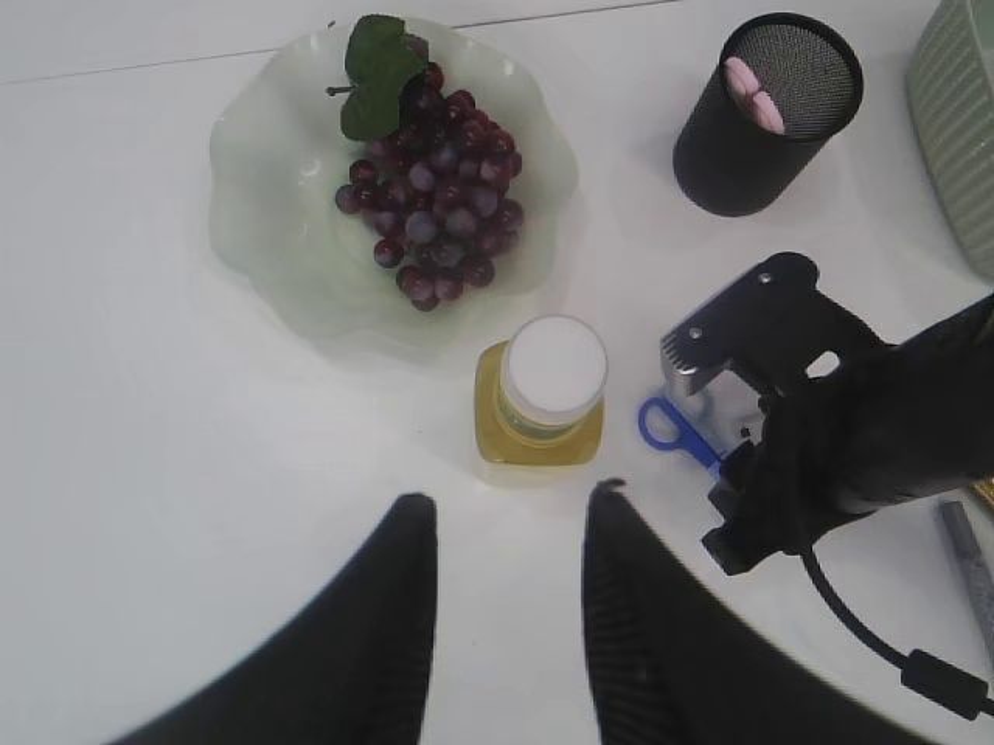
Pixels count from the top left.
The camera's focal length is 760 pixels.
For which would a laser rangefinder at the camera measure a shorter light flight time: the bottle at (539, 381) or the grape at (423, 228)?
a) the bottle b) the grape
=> a) the bottle
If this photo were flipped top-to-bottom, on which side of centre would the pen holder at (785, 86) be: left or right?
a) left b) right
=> b) right
